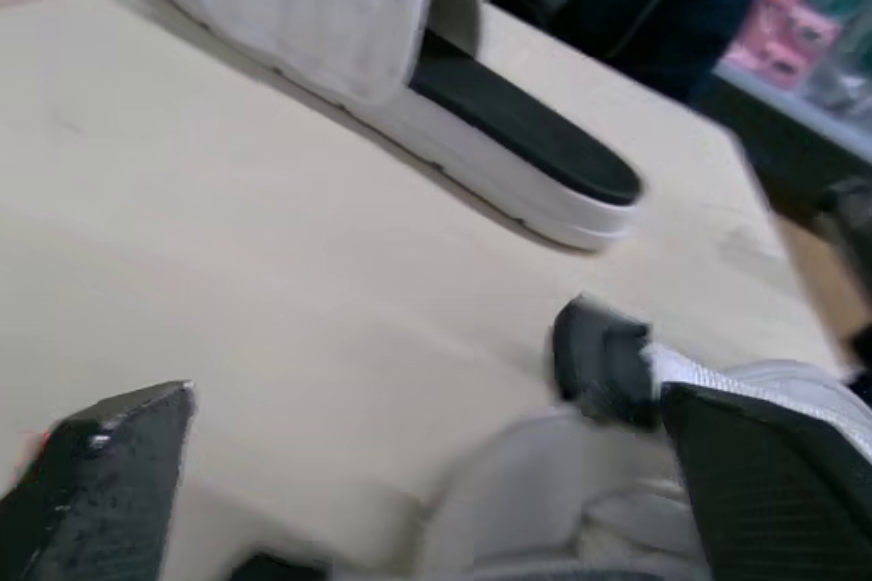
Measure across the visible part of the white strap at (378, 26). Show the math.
Real span ≈ 12.8 cm
Edges: (217, 26), (478, 26)
Apparent span = 478 - 217 = 261 px
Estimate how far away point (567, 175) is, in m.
0.27
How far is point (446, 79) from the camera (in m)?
0.29
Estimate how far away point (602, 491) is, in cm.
10.4
